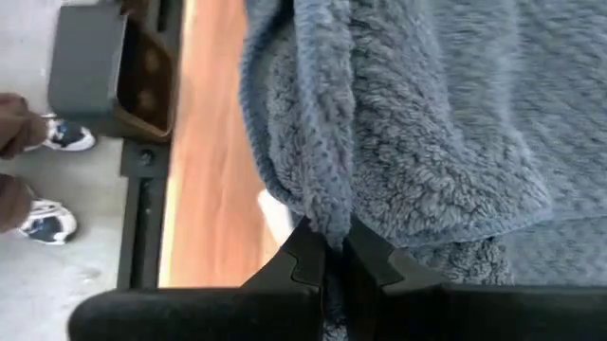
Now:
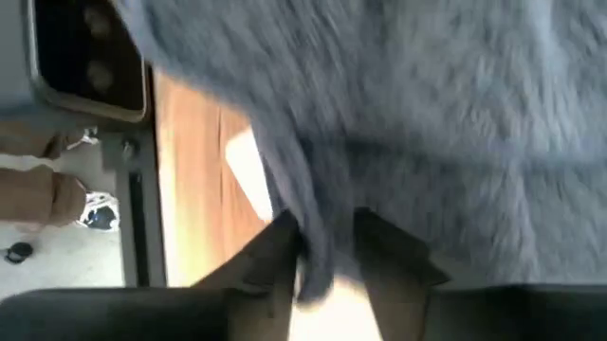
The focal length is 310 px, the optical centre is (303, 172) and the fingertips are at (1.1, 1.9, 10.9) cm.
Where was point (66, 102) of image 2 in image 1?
[118, 114]
